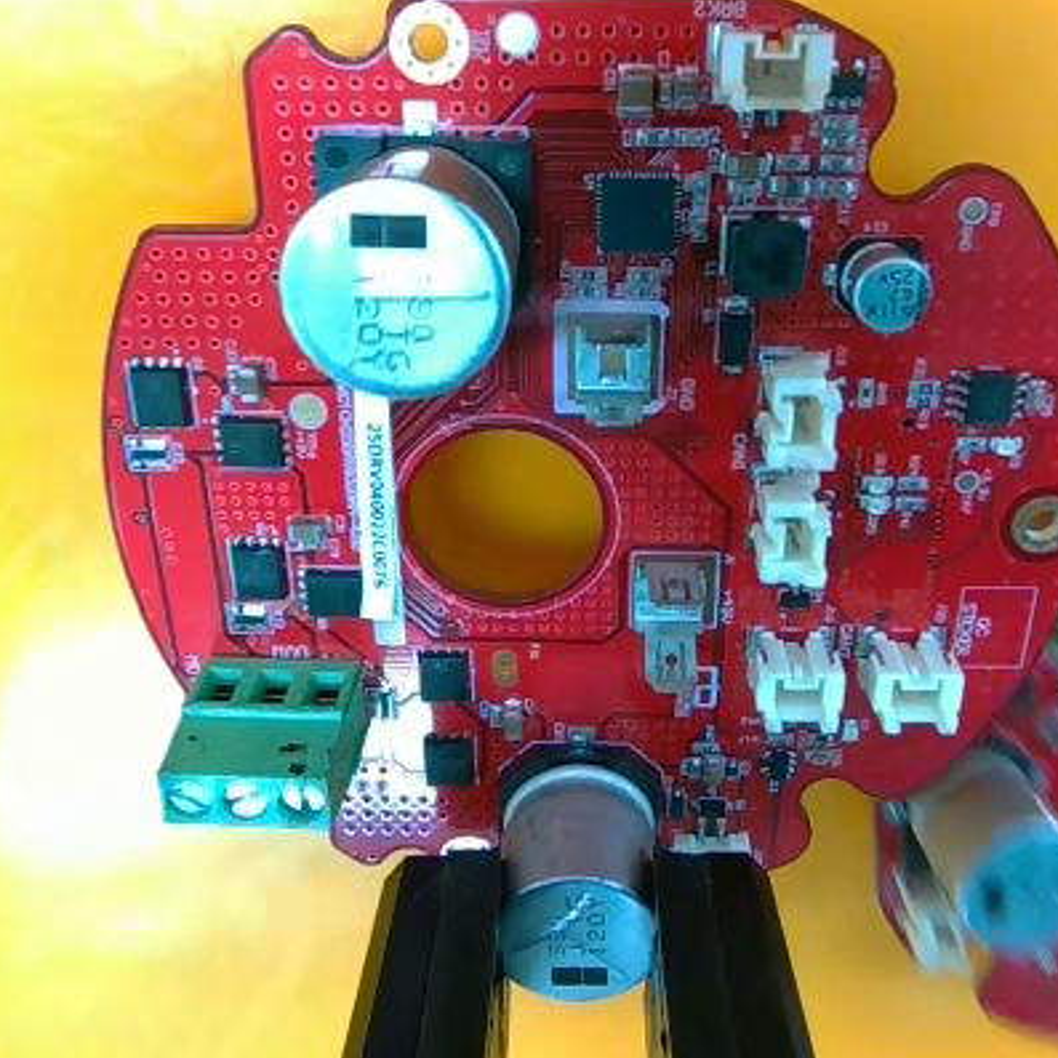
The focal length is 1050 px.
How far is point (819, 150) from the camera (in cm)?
9.1
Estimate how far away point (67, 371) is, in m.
0.107
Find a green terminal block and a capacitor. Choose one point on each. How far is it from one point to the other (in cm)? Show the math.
Green terminal block: at (241, 742), depth: about 9.9 cm
Capacitor: at (579, 859), depth: about 9.9 cm
Difference in the image plane: about 3.4 cm
Depth difference = 9.9 - 9.9 = 0.0 cm
Distance = sqrt(difference in the image plane^2 + depth difference^2) = sqrt(3.4^2 + 0.0^2) = 3.4 cm
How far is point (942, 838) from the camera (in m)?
0.120
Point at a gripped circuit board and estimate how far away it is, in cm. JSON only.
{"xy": [822, 467], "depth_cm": 9.7}
